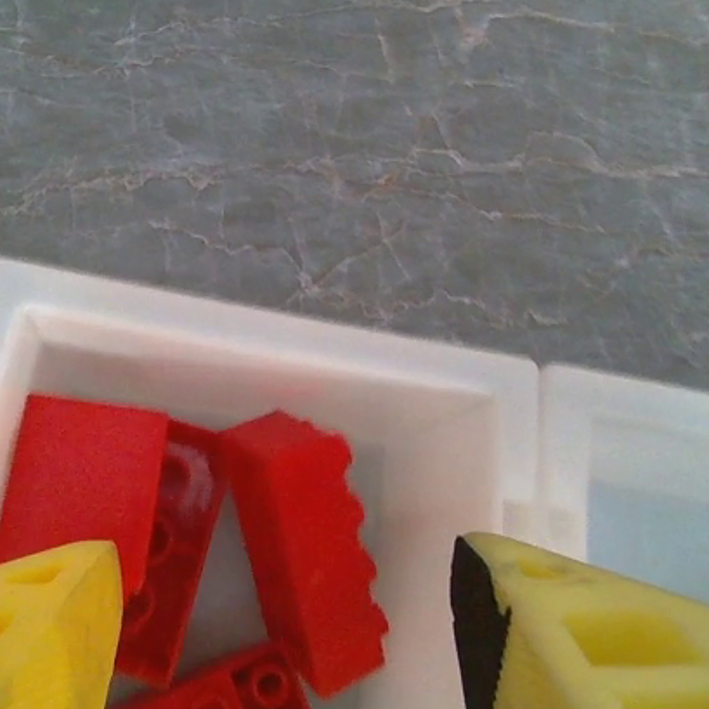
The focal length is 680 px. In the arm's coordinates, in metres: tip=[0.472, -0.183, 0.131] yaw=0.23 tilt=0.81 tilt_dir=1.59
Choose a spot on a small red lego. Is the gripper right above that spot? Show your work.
Small red lego: pixel (155, 617)
Where the gripper would land: (213, 567)
Offset right in the image ~ -0.014 m
Offset up in the image ~ -0.011 m
Image right, in the arm's axes = (cos(yaw), sin(yaw)) = (cos(0.23), sin(0.23)) = (0.974, 0.228)
Image up, in the arm's axes = (-sin(yaw), cos(yaw)) = (-0.228, 0.974)
Move = offset right * image right + offset up * image up = -0.014 * (0.974, 0.228) + (-0.011) * (-0.228, 0.974) = (-0.011, -0.014) m
Goal = tip + move = (0.472, -0.183) + (-0.011, -0.014) = (0.461, -0.197) m
Distance to move = sqrt((-0.011)**2 + (-0.014)**2) = 0.018 m
Lined up (within 0.02 m)? 0.018 < 0.02, so yes
